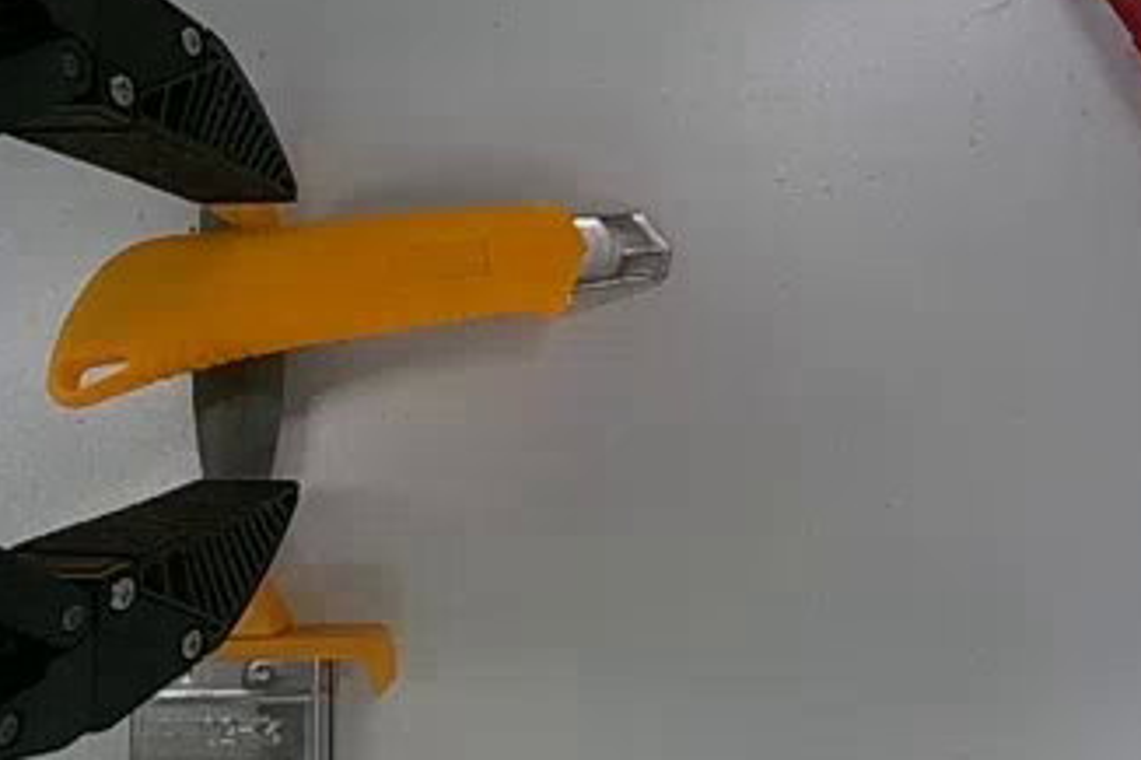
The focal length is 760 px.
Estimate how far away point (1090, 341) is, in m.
0.213
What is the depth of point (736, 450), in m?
0.209
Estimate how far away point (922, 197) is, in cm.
21.8
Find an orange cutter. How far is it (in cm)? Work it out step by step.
Position in the image: (372, 278)
Endpoints: (61, 334), (645, 220)
Span in pixels = sqrt((645 - 61)^2 + (334 - 220)^2) = 595 px
Physical span: about 14.7 cm
Distance from the camera = focal length * physical span / span in pixels = 760 * 14.7 / 595 = 18.8 cm
